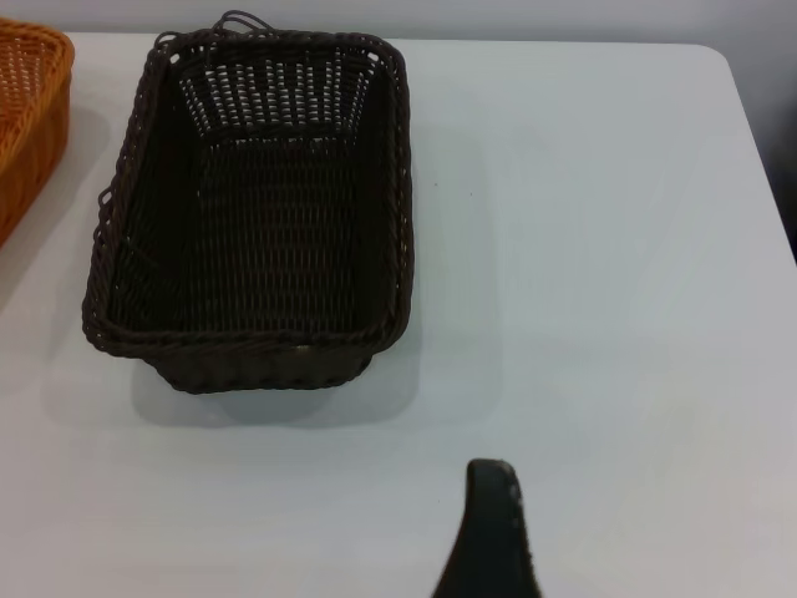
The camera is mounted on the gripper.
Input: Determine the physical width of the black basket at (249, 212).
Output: Around 0.211 meters, I'd say.
